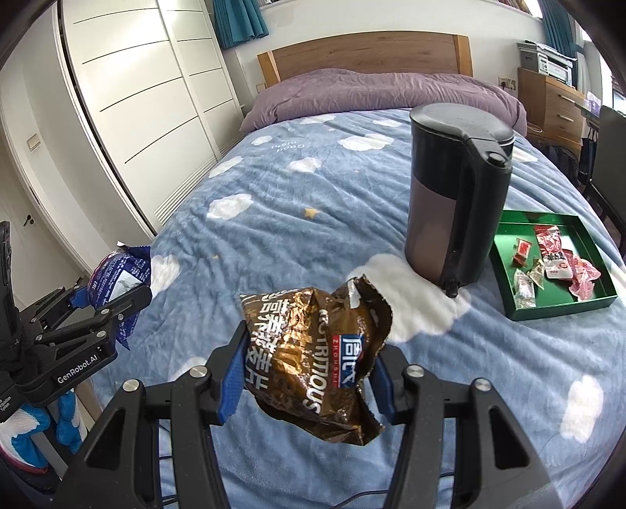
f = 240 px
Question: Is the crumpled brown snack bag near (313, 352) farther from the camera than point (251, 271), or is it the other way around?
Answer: point (251, 271)

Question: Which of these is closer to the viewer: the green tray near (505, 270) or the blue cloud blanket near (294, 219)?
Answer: the green tray

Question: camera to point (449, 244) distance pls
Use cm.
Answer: 26.8 centimetres

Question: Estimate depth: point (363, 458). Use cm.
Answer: 19.5 centimetres

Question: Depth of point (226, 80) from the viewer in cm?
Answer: 141.6 centimetres

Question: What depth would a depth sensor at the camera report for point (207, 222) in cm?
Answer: 59.7 centimetres

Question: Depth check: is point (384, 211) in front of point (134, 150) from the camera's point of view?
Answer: yes

